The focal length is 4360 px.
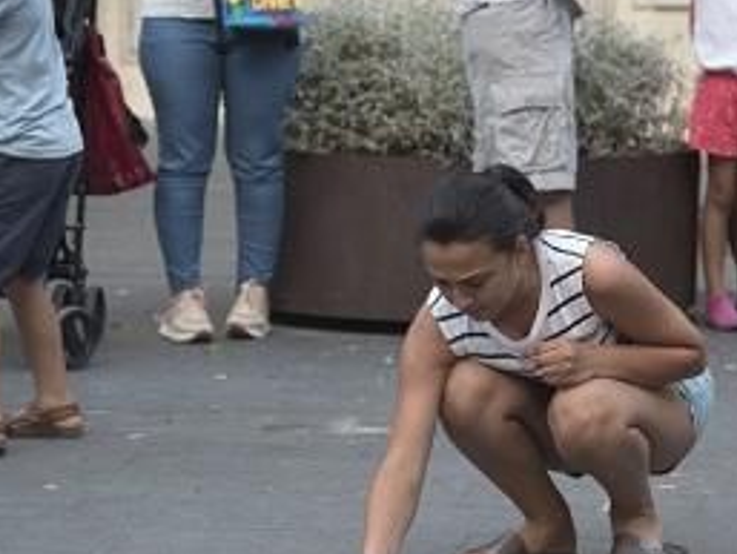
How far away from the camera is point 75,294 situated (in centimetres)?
1201

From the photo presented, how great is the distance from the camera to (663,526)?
943 cm

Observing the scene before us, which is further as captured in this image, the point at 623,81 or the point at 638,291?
the point at 623,81

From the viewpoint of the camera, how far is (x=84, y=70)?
466 inches

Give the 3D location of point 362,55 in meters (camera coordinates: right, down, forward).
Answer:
(-0.02, -0.64, 12.63)

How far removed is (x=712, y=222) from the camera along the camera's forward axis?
41.9ft

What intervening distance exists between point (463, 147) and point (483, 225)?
448 cm

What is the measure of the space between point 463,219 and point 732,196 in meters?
4.92

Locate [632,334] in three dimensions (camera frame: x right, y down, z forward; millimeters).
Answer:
(508, 110, 8426)

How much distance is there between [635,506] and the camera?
8678 mm

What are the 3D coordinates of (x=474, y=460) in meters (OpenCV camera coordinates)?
(0.21, 0.36, 8.62)

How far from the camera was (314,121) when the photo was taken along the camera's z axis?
12.6 metres

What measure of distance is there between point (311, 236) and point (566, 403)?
14.1 ft

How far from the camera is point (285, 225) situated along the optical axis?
12.7 meters

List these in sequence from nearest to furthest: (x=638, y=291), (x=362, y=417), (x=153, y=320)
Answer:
(x=638, y=291) < (x=362, y=417) < (x=153, y=320)

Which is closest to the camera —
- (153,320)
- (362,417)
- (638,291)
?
(638,291)

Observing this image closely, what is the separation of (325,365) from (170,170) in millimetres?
838

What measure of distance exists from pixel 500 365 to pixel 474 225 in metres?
0.58

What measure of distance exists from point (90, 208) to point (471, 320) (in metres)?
7.75

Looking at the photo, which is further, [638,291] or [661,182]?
[661,182]

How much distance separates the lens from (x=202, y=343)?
1248 cm

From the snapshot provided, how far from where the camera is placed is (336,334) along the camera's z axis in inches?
497

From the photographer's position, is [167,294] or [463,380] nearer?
[463,380]
